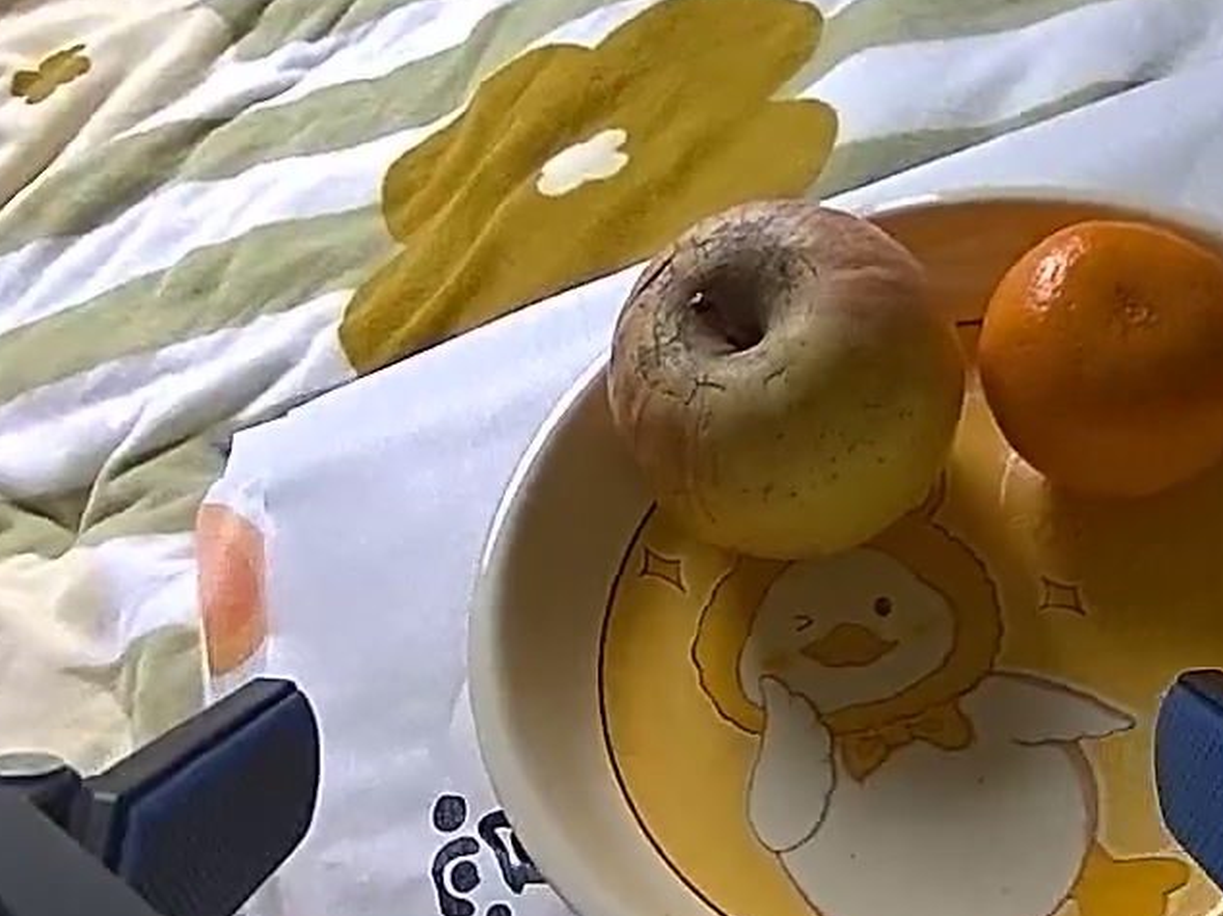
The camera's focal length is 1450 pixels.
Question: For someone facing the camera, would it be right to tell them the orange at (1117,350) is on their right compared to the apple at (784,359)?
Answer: No.

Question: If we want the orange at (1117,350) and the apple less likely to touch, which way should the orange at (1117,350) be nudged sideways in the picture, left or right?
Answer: Right.

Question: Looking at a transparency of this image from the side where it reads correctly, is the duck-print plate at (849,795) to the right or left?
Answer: Right.

